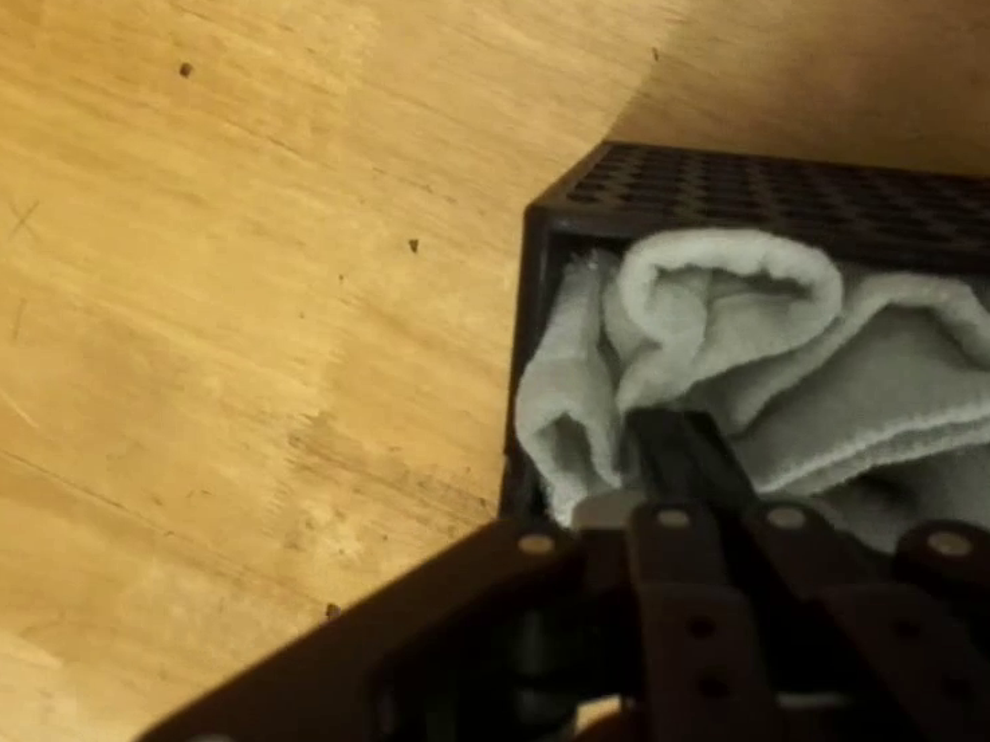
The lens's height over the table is 303 mm.
